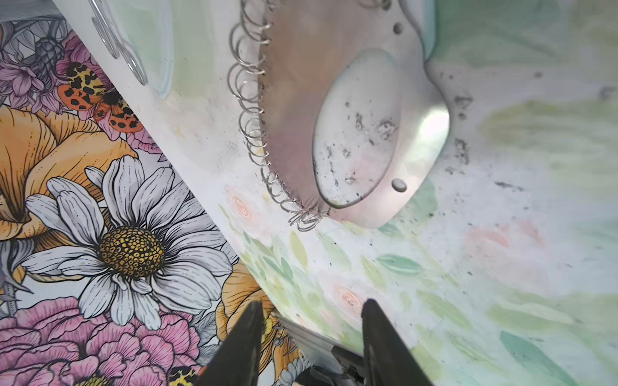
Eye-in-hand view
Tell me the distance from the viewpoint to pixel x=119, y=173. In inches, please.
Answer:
approx. 18.4 inches
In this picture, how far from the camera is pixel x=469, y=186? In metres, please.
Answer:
approx. 0.116 metres
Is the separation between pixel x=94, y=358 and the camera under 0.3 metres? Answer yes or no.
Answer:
no
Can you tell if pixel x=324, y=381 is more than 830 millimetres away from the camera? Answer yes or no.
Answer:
no
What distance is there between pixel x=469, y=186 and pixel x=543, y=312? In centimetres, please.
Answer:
approx. 7.5 centimetres
